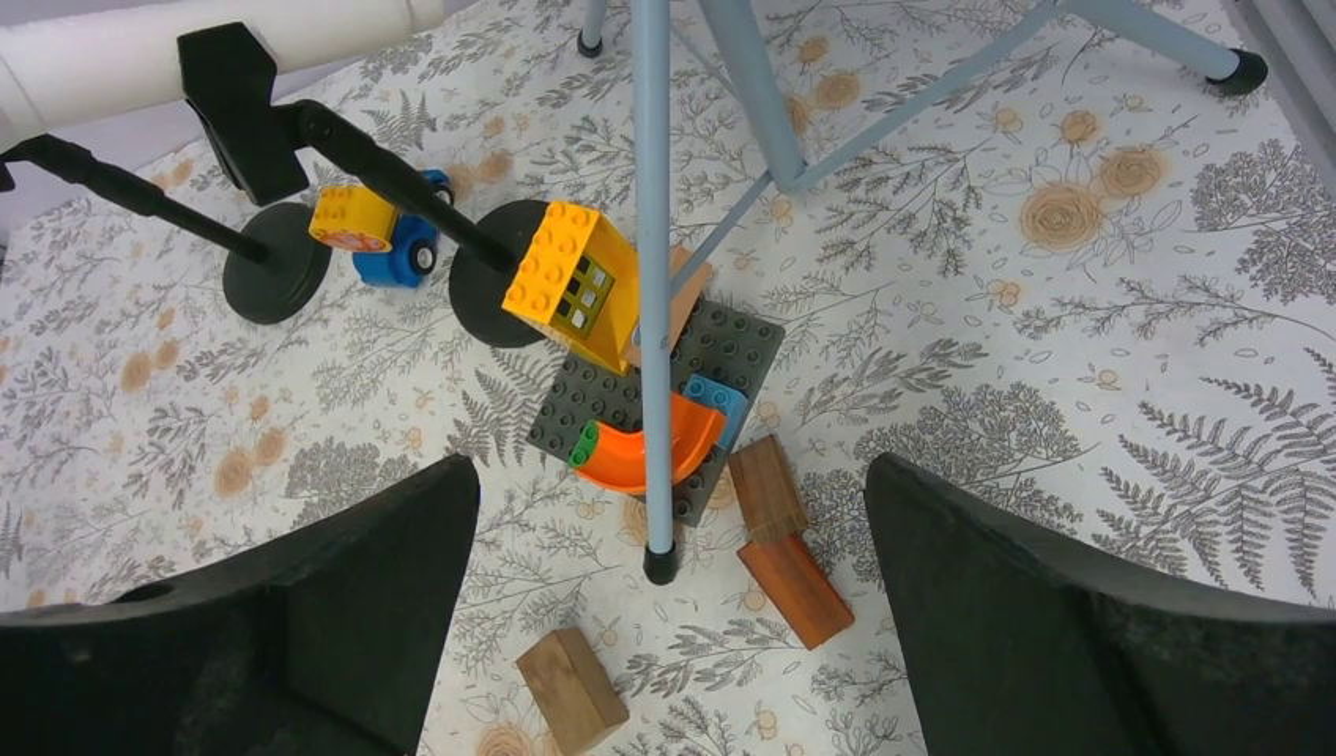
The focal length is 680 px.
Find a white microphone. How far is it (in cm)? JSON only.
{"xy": [90, 70], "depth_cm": 24.7}
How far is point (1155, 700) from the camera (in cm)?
6.0
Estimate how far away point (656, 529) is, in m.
0.359
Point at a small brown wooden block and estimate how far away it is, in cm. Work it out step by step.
Position in the image: (582, 707)
Edges: (540, 708), (604, 671)
Size in the image = √((604 − 540)² + (708 − 671)²) = 74 px
Physical size ≈ 3.9 cm
Distance = focal length × physical size / size in the image = 680 × 3.9 / 74 = 35.8 cm
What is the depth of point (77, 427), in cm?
62.8
